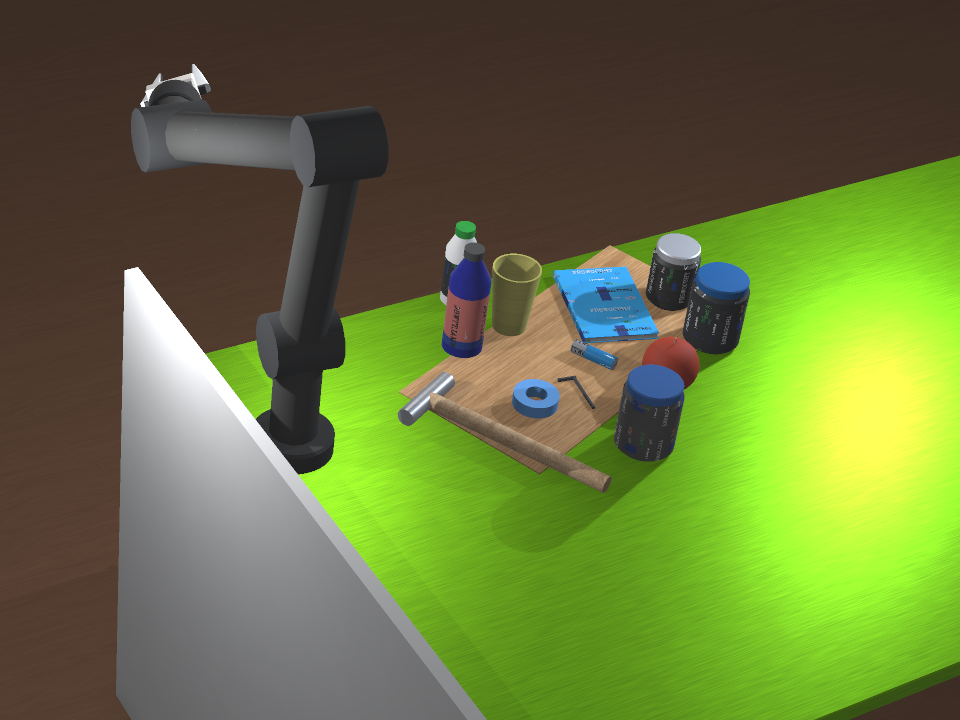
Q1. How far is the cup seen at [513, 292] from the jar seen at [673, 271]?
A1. ~0.27 meters.

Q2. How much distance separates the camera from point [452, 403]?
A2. ~3.22 meters.

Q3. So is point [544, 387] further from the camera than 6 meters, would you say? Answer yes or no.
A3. No.

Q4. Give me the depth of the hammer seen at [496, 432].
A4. ~3.19 meters.

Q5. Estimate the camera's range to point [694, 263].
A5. ~3.46 meters.

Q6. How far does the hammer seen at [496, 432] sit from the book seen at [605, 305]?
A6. ~0.38 meters.

